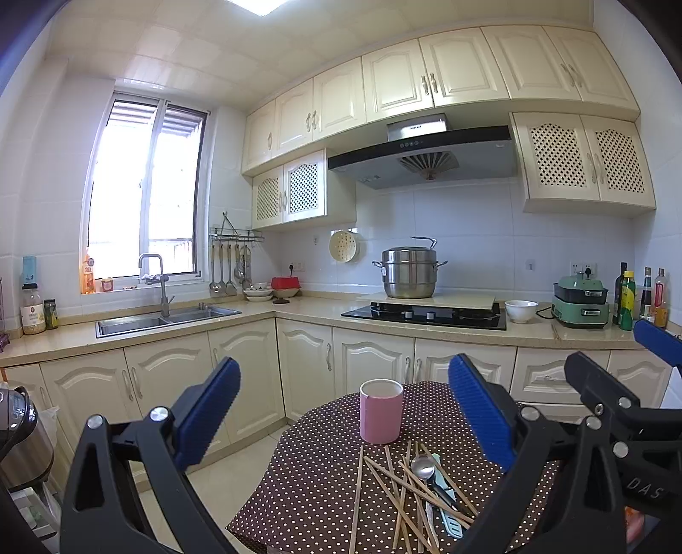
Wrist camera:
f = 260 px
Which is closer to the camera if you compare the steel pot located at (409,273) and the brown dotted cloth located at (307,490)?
the brown dotted cloth

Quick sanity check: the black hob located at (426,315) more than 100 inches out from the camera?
no

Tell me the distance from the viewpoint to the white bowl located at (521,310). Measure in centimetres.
approximately 87.1 centimetres

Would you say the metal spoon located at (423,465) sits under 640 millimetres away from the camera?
yes

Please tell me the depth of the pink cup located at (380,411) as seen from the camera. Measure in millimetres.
approximately 422 millimetres

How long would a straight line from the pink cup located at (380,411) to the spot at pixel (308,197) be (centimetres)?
approximately 142.1 centimetres

